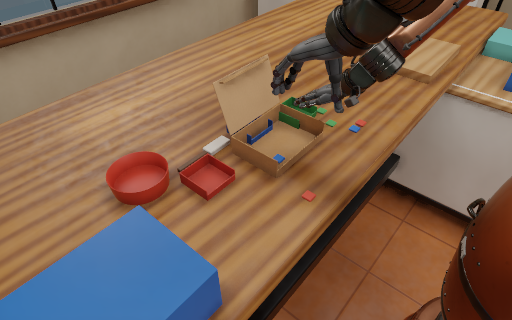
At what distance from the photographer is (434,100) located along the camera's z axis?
1223mm

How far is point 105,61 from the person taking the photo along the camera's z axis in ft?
7.745

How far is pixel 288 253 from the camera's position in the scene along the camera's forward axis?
0.741 m

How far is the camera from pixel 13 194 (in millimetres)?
875

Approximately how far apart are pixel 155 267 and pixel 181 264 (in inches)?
1.69

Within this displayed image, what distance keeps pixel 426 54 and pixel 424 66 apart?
112mm

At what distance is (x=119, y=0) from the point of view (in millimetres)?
2190

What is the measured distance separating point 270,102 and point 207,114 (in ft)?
0.733

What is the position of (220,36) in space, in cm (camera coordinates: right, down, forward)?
(-16.4, -57.2, 161.9)

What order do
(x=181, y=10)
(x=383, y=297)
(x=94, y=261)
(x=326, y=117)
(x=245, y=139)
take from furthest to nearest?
1. (x=181, y=10)
2. (x=383, y=297)
3. (x=326, y=117)
4. (x=245, y=139)
5. (x=94, y=261)

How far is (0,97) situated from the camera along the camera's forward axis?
1.973 m

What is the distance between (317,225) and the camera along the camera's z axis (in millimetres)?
798

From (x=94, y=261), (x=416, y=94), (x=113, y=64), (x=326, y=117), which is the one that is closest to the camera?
(x=94, y=261)

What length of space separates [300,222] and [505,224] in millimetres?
390

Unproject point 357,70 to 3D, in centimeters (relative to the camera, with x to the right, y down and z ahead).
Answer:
(21.6, -19.1, 74.6)

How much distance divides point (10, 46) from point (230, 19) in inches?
68.39

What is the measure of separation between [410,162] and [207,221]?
1.237m

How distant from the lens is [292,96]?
47.87 inches

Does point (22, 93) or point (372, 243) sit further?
point (22, 93)

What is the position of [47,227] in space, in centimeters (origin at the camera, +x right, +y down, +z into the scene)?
(-47.5, 15.4, 79.6)

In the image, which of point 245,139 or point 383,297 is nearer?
point 245,139

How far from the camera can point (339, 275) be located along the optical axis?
61.34 inches

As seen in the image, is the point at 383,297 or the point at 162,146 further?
the point at 383,297
